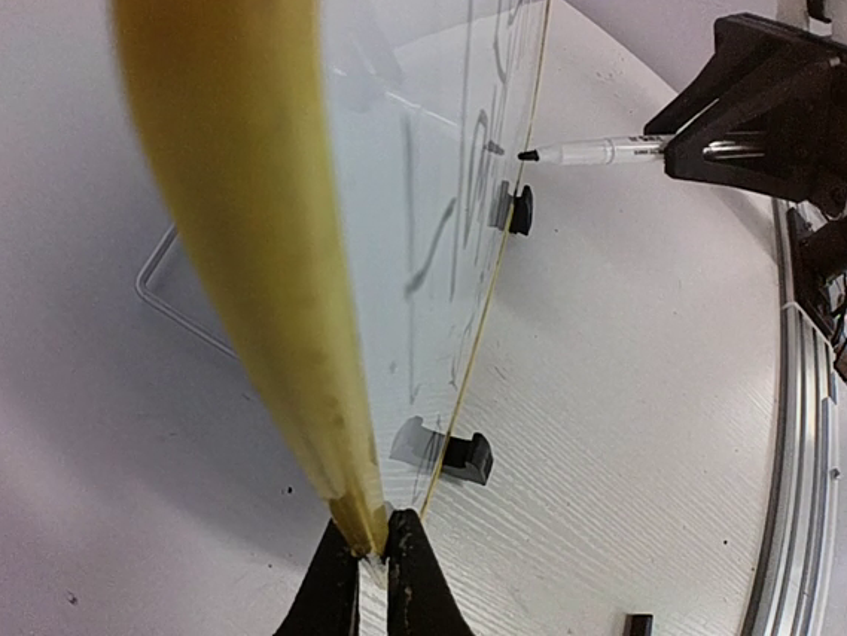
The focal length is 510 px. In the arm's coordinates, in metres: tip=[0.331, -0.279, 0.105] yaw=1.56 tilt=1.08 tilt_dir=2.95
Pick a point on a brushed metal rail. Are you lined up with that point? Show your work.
Brushed metal rail: at (798, 428)
Where the gripper would land if lowered straight down: (290, 548)
Offset right in the picture ≈ 0.409 m
Offset up in the picture ≈ 0.058 m
Picture right, in the arm's axes = (cos(yaw), sin(yaw)) = (cos(1.56), sin(1.56)) = (0.011, 1.000)
Picture up, in the arm's axes = (-sin(yaw), cos(yaw)) = (-1.000, 0.011)
Move = offset right × picture right + offset up × picture up = 0.409 × (0.011, 1.000) + 0.058 × (-1.000, 0.011) = (-0.054, 0.410) m
Goal = tip + move = (0.331, -0.279) + (-0.054, 0.410) = (0.277, 0.131) m
Length of the move = √((-0.054)² + 0.410²) = 0.414 m
Lined up (within 0.02 m)? 0.414 ≥ 0.02, so no
